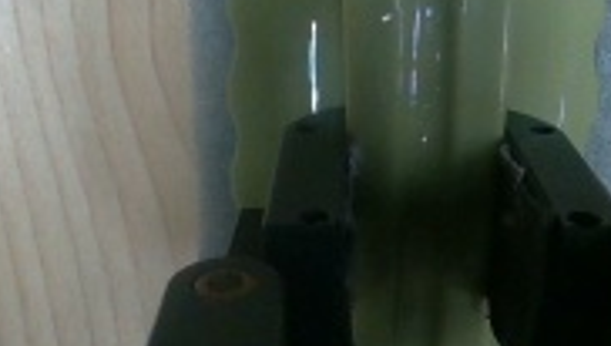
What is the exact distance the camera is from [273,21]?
105 millimetres

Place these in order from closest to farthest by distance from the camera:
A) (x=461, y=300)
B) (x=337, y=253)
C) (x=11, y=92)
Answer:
(x=337, y=253), (x=461, y=300), (x=11, y=92)

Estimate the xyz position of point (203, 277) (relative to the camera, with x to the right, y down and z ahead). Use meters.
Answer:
(-0.010, 0.010, 0.074)

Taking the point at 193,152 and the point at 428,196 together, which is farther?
the point at 193,152

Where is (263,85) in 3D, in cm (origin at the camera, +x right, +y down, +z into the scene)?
(-0.6, -1.3, 11.1)

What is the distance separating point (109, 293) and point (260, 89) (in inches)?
3.63

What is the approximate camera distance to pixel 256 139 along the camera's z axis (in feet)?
0.382

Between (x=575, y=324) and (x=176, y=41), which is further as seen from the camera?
(x=176, y=41)

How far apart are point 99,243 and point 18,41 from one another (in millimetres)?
50

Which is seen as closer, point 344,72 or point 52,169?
point 344,72

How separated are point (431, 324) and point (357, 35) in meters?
0.039

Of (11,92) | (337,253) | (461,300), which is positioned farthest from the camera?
(11,92)

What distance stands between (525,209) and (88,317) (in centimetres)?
13.0

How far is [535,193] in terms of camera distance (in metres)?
0.083

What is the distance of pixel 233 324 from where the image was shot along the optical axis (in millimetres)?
67

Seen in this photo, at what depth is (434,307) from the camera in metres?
0.097

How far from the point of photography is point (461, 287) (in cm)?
9.7

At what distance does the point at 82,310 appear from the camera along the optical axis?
7.16 inches

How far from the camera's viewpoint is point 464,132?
0.307 feet

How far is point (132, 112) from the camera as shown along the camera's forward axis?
0.171 m

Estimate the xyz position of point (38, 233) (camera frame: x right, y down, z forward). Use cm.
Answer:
(-6.1, 1.4, 17.2)

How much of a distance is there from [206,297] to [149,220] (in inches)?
4.47

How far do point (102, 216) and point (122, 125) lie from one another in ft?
0.074
